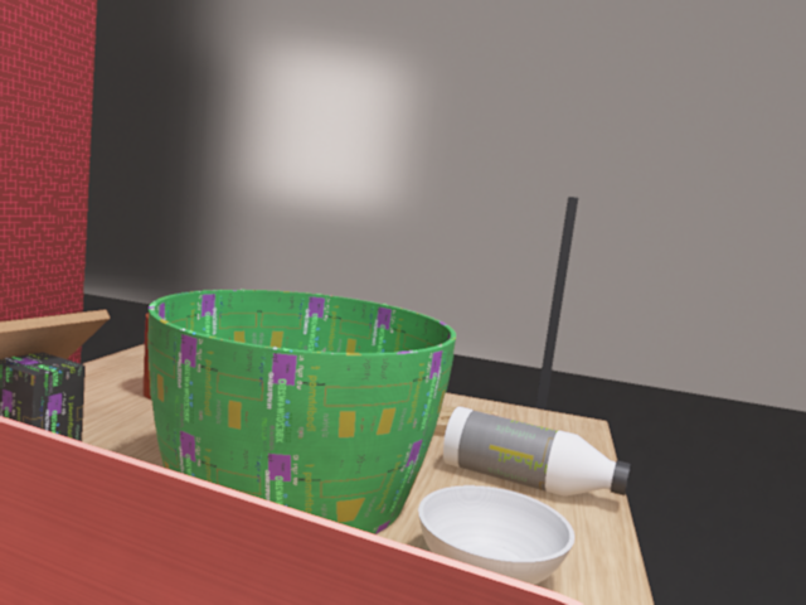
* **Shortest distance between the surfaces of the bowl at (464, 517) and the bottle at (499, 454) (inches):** 3.7
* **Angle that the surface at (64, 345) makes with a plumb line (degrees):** 47
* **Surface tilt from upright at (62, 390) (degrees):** 0
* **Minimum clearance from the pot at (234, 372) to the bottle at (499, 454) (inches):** 1.8
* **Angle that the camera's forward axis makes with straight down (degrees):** 81
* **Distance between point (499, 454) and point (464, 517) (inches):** 4.7
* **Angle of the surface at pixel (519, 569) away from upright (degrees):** 15
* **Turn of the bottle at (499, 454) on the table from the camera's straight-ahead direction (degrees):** 67
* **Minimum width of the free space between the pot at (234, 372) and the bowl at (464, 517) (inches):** 0.8
